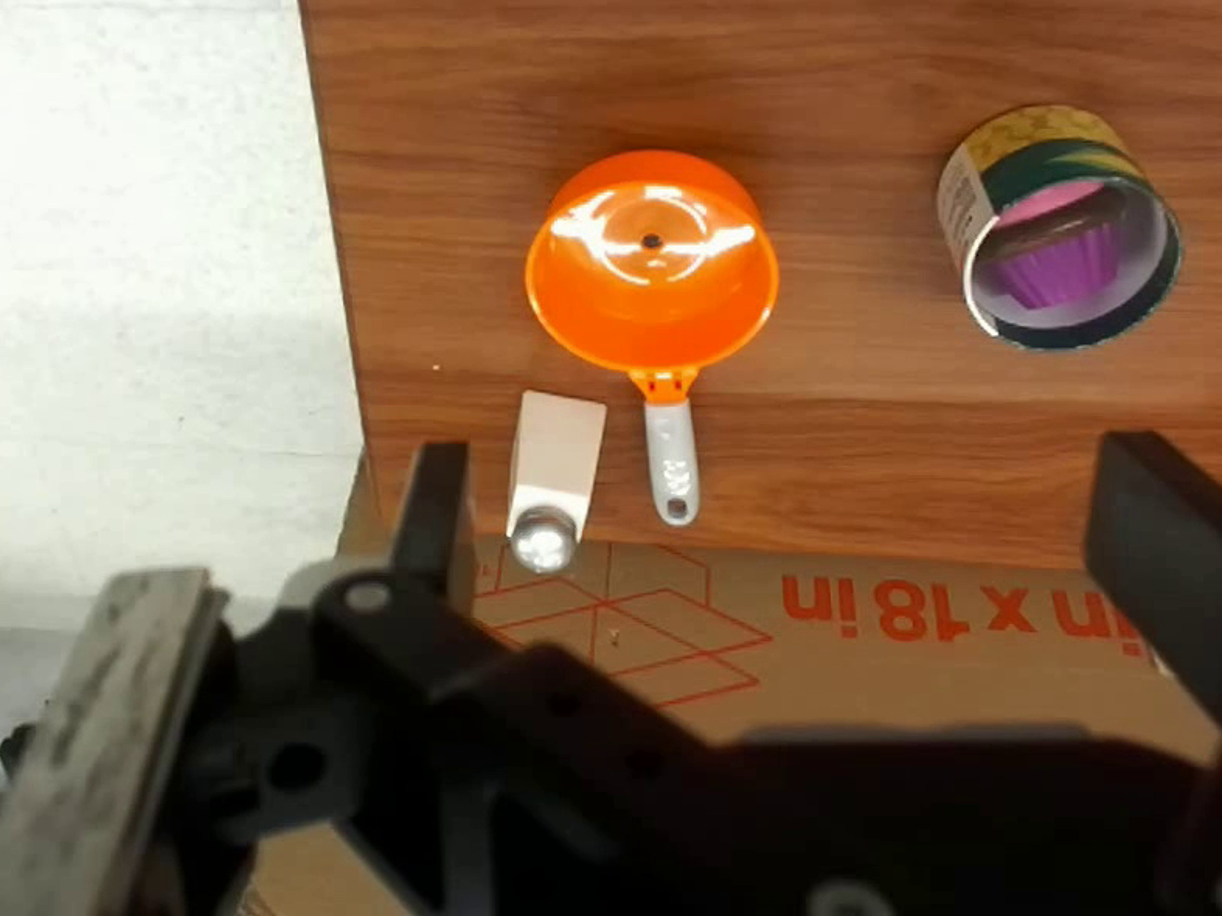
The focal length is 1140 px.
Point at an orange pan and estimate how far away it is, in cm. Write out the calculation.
Pixel: (648, 258)
Opposite edges: (604, 366), (776, 260)
Size in the image = √((776 − 604)² + (366 − 260)²) = 202 px
Physical size ≈ 7.7 cm
Depth = focal length × physical size ÷ size in the image = 1140 × 7.7 ÷ 202 = 43.5 cm
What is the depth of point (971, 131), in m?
0.399
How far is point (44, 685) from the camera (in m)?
1.843
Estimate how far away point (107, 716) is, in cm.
9.6
